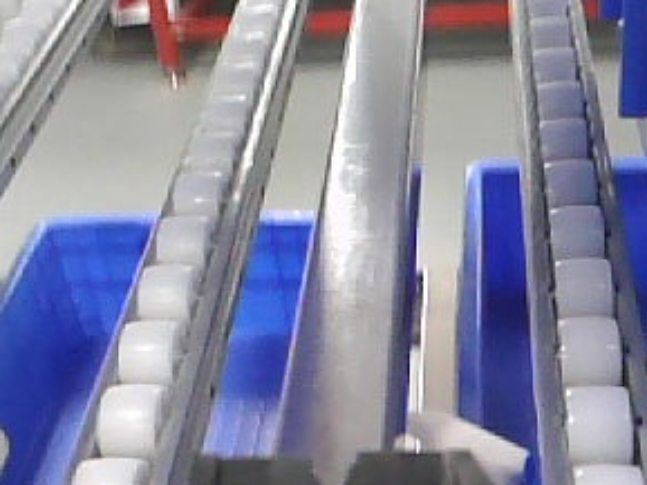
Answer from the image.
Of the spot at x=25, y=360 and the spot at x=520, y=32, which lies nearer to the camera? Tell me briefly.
The spot at x=520, y=32 sits closer.

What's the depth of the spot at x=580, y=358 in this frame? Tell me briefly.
Roughly 42 centimetres from the viewpoint.

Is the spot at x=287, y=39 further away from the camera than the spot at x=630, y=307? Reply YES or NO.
YES

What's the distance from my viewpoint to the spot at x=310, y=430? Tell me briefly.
The camera is 36 centimetres from the spot at x=310, y=430.

